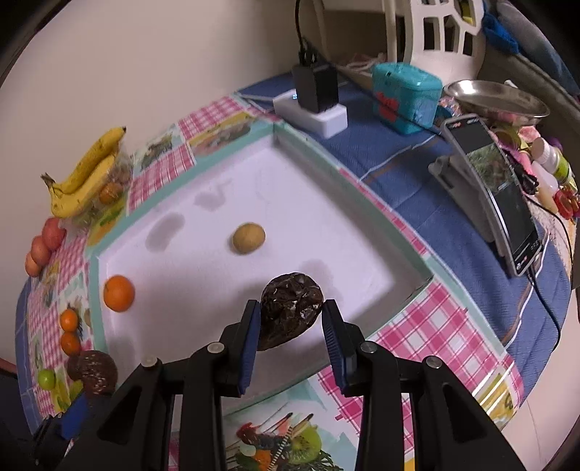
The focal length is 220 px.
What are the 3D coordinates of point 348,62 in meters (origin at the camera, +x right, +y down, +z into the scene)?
(0.137, -0.430, 0.364)

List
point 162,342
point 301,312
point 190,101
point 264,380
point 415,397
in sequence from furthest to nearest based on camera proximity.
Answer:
1. point 190,101
2. point 162,342
3. point 264,380
4. point 301,312
5. point 415,397

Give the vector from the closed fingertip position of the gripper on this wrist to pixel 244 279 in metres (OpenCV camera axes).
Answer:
(-0.038, -0.011, 0.055)

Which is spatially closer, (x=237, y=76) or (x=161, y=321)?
(x=161, y=321)

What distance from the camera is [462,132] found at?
0.14 meters

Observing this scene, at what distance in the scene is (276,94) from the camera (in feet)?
1.16

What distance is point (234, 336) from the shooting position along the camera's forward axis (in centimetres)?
8.9

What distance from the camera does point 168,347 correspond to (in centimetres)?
16.8

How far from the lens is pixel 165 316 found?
0.18 m

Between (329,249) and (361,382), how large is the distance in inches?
4.98

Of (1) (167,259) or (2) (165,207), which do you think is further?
(2) (165,207)

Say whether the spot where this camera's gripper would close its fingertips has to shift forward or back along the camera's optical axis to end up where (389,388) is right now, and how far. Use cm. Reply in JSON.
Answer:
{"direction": "back", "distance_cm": 7.5}

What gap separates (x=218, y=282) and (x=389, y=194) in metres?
0.18

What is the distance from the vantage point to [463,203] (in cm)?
17.4

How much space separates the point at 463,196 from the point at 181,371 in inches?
10.64

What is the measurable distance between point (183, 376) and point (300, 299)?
0.07 meters

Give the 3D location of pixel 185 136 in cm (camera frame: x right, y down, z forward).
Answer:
(-19.3, -21.1, 34.7)

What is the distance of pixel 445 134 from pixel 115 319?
0.40 metres

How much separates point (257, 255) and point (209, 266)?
0.05m

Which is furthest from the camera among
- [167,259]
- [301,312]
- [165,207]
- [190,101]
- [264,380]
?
[190,101]

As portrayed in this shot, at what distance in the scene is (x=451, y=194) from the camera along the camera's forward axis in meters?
0.18

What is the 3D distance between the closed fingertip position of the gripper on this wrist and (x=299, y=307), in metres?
0.02

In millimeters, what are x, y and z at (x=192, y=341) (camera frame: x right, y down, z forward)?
(-83, 80, 167)

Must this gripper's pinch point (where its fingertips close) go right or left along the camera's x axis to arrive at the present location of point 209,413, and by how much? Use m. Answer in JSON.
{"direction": "left", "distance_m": 0.023}

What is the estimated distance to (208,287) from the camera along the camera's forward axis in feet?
0.61

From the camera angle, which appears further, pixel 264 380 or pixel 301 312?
pixel 264 380

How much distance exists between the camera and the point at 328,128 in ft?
0.81
